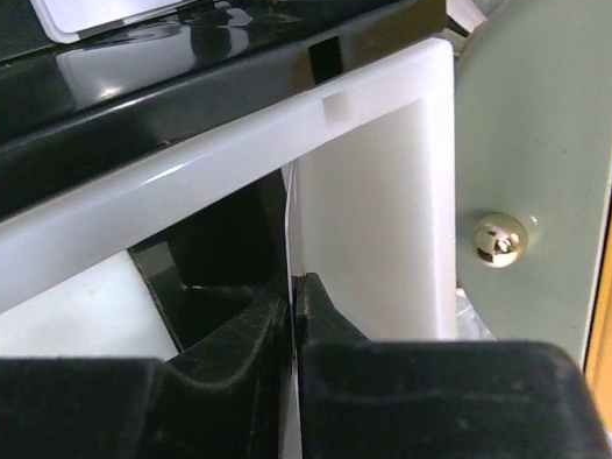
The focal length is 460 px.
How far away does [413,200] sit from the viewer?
11.8 centimetres

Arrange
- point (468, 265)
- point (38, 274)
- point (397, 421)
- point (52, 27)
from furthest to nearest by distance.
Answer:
point (468, 265) > point (52, 27) > point (38, 274) > point (397, 421)

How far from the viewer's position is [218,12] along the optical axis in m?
0.123

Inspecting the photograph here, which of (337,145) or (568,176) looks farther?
(568,176)

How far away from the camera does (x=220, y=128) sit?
0.077 m

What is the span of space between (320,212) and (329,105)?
0.076m

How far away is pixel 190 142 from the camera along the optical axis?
0.074m

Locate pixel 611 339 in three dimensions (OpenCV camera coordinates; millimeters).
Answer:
(124, 45, 182)

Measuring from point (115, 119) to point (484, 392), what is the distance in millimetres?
59

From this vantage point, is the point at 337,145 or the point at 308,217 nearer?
the point at 337,145

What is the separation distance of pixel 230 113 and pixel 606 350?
191 millimetres

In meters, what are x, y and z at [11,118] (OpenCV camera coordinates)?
(-0.044, -0.017, 0.068)

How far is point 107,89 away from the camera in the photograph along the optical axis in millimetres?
71

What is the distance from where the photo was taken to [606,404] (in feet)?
0.682

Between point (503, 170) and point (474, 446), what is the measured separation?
166 millimetres

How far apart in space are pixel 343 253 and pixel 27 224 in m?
0.110

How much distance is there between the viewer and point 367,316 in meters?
0.170

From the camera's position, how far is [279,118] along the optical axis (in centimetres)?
8.0

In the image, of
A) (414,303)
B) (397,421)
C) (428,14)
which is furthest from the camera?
(414,303)

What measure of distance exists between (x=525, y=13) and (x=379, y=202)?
76 millimetres

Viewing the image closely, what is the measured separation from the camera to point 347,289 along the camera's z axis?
17.1cm

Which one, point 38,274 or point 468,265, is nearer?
point 38,274

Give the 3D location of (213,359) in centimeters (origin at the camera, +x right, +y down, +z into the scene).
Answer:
(-1.6, 2.2, 7.8)
